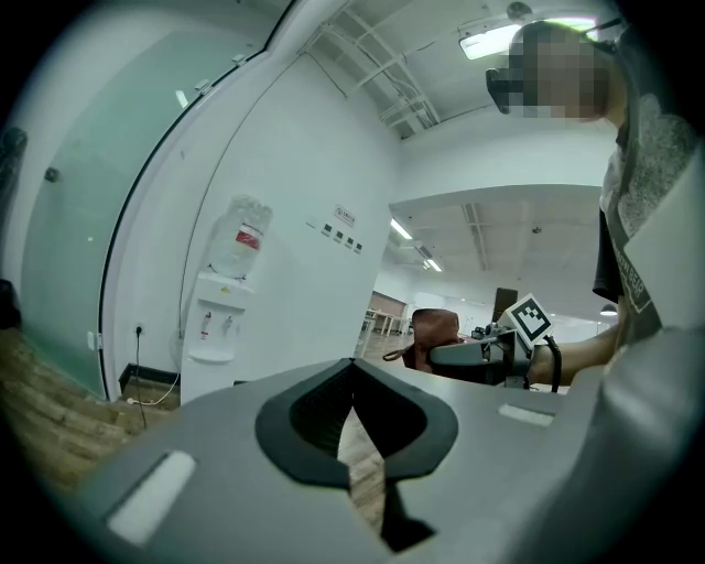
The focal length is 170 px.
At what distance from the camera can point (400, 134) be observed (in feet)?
6.19

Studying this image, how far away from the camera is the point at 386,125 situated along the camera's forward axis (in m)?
1.68

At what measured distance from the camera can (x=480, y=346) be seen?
188 mm

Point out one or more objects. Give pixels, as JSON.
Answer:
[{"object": "water dispenser", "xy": [214, 318]}]

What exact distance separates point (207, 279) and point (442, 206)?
6.697 feet

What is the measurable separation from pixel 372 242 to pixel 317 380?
5.678ft

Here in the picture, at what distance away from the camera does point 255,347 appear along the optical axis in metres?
1.06

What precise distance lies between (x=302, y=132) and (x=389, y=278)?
13.172 ft

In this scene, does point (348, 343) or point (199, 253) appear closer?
point (199, 253)

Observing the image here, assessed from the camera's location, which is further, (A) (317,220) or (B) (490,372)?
(A) (317,220)

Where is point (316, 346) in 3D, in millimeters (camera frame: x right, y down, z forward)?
(-320, 603, 1415)

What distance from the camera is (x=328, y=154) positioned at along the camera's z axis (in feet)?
4.12

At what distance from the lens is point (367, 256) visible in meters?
1.70

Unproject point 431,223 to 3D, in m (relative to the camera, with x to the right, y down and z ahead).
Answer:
(1.878, -1.342, 3.651)

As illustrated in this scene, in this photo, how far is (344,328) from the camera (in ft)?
5.29

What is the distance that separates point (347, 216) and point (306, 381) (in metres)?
1.53

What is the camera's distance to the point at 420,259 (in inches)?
190.70
